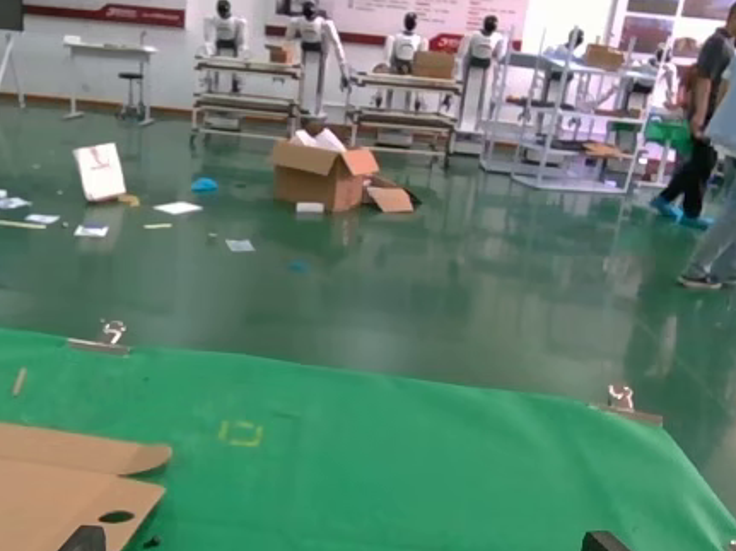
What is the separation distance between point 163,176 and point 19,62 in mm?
2191

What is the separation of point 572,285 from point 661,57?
7.881 feet

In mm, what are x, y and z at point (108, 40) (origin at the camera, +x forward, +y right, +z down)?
(5343, -2161, -1967)

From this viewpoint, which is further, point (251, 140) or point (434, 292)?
point (251, 140)

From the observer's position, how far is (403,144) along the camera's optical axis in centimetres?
555.9

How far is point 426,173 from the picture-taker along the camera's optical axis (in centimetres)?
516.1

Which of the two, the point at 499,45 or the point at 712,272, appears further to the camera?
the point at 499,45

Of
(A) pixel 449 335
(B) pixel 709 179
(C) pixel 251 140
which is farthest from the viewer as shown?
(C) pixel 251 140

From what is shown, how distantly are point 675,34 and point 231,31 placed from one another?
10.899 feet

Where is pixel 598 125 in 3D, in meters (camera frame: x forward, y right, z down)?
(5.090, 1.694, -1.114)

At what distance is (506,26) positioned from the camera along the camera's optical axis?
16.986 ft

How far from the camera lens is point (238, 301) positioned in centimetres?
276.5

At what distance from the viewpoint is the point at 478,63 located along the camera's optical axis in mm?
5184

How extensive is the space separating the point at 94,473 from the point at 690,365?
245.5 cm

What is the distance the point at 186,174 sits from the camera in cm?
445.3

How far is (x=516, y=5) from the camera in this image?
5.125 m

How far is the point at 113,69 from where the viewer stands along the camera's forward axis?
5.441 meters

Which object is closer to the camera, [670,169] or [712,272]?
[712,272]

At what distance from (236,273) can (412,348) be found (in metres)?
0.970

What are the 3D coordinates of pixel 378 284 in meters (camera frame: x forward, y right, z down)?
(3.119, 0.042, 0.038)

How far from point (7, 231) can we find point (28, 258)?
1.328ft

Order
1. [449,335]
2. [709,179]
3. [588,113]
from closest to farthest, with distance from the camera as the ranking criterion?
[449,335] < [709,179] < [588,113]

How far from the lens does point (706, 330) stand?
114.35 inches
